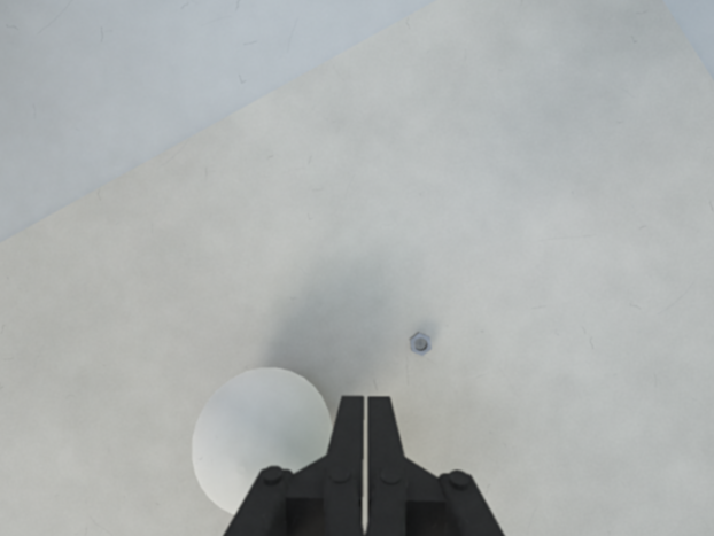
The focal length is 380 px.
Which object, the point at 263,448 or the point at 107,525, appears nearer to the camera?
the point at 263,448

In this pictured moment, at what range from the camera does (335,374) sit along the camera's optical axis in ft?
0.613

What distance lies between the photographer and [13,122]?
203 mm

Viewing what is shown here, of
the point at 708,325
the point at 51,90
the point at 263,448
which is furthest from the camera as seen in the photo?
the point at 51,90

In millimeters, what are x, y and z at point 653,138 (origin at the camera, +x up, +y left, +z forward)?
(63, -145, 184)

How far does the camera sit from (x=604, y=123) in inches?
7.29

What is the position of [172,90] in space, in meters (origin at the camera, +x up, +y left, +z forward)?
(0.095, 0.098, 0.199)

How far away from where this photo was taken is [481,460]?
0.182 meters

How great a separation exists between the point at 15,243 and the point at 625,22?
33.2 centimetres

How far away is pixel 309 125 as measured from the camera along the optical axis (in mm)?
193

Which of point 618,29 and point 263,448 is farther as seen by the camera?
point 618,29

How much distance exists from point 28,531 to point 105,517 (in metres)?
0.041

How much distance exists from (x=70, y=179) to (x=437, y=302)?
20.4 cm

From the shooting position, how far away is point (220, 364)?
0.190 m

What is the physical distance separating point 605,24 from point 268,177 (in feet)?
0.608

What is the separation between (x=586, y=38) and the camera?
18.7cm

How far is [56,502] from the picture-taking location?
7.52 inches
